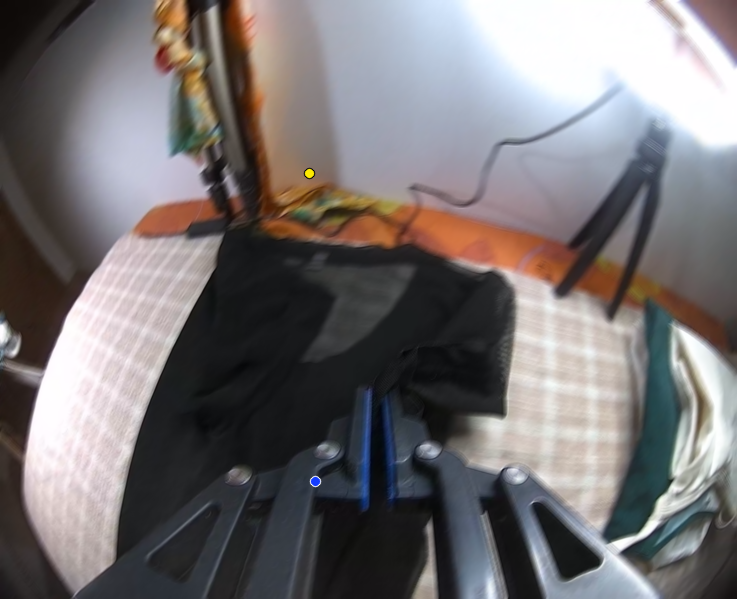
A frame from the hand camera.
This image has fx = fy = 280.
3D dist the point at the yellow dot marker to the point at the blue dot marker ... 12.7 inches
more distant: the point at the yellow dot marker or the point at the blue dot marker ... the point at the yellow dot marker
